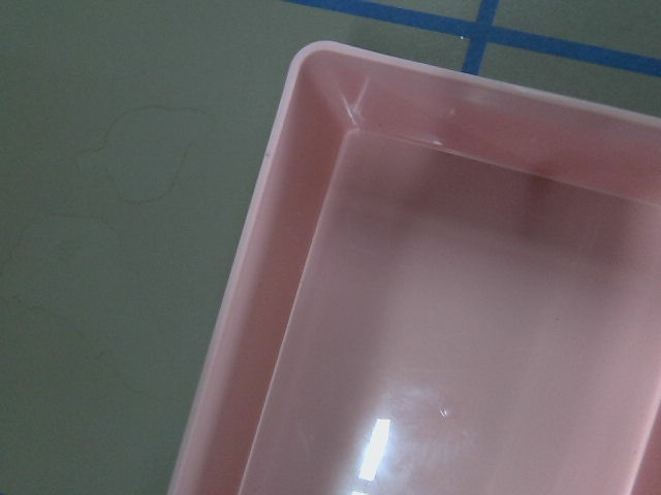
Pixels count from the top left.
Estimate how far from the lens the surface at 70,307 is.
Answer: 33.9 centimeters
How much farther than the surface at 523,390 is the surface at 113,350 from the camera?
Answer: 4.8 centimeters
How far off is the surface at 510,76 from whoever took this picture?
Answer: 29.1 centimeters
